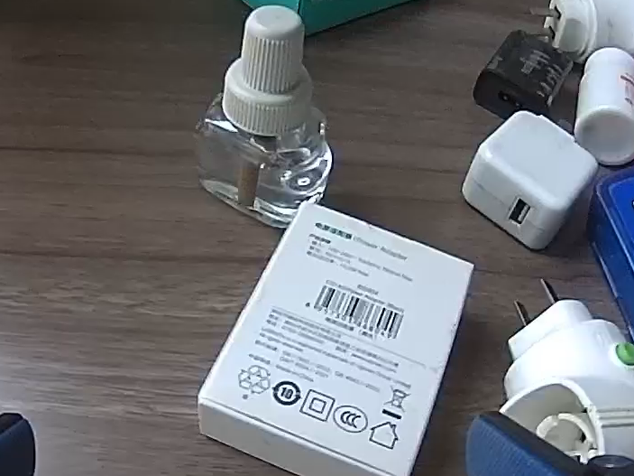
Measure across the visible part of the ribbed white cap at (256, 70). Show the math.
True span ≈ 2.4 cm
Opposite edges: (227, 70), (306, 70)
Apparent span = 306 − 227 = 79 px
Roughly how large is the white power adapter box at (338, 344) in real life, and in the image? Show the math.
True span ≈ 7.8 cm
Opposite edges: (289, 471), (384, 230)
Apparent span = √((384 − 289)² + (471 − 230)²) = 259 px
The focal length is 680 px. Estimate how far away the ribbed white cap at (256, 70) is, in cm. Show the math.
Distance from the camera = focal length × true span / apparent span = 680 × 2.4 / 79 = 20.7 cm
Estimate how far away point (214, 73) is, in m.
0.287
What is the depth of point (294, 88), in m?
0.201
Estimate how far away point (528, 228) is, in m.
0.235
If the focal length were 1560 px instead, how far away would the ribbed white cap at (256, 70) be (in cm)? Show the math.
Distance from the camera = focal length × true span / apparent span = 1560 × 2.4 / 79 = 47.4 cm
